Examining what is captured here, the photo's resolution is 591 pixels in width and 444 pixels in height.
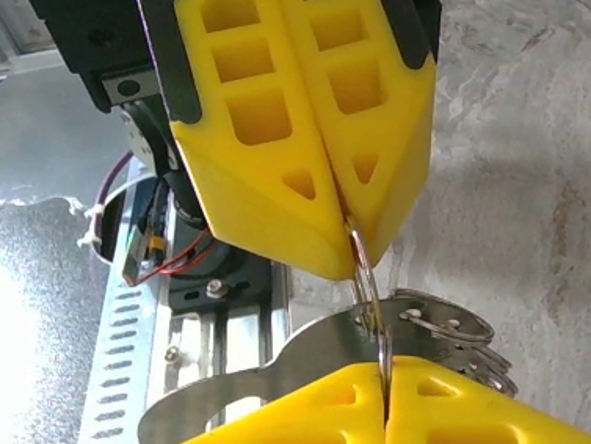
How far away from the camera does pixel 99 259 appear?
0.489 m

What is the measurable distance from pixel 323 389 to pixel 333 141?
4.5 centimetres

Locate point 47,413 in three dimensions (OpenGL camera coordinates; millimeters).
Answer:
(-151, -117, -413)

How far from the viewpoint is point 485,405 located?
2.98 inches

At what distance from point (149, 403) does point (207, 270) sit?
0.094 metres

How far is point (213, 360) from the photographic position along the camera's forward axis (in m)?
0.409

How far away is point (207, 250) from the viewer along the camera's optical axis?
1.497ft

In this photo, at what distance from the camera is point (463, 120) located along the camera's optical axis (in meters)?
0.508

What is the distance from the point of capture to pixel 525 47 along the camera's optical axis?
557 mm

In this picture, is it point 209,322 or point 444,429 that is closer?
point 444,429

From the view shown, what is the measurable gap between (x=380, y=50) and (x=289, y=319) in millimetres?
318

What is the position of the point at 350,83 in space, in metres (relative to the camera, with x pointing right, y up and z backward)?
(0.011, 0.026, -0.115)

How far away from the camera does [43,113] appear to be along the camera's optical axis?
63.0 centimetres

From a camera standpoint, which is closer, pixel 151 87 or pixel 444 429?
pixel 444 429

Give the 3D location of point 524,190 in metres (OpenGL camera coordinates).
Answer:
(0.172, 0.023, -0.443)

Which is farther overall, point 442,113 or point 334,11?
point 442,113

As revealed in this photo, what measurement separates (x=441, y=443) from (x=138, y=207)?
0.469 meters

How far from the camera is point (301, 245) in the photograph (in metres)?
0.113

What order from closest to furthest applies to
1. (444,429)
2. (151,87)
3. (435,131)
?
1. (444,429)
2. (151,87)
3. (435,131)

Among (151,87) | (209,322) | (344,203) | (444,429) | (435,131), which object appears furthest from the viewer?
(435,131)

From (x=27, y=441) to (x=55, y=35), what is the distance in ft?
1.069

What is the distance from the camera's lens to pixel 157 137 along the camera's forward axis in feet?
1.258

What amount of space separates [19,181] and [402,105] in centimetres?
52.3
